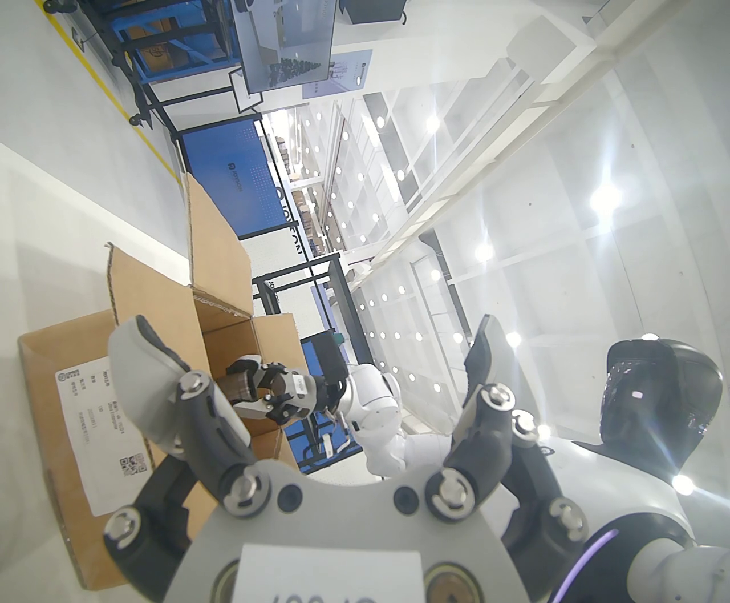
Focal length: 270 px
Between the white sticker @ 330,574 and the blue panel @ 227,149, the one that comes first in depth is the white sticker.
Checking the cardboard box @ 218,269 against pixel 564,89, the one with less depth is the cardboard box @ 218,269.
The depth of pixel 228,193 is 10 feet.
The z-distance from the camera to pixel 443,228 is 20 feet.
From where the picture was taken, pixel 442,318 is about 21 feet away.
Measured in 3D, the distance from pixel 564,89 to the white label @ 97,435 is 19 feet.
Pixel 89,63 lies at roughly 5 feet from the camera.
The estimated depth of pixel 460,290 from the camera is 20 feet.
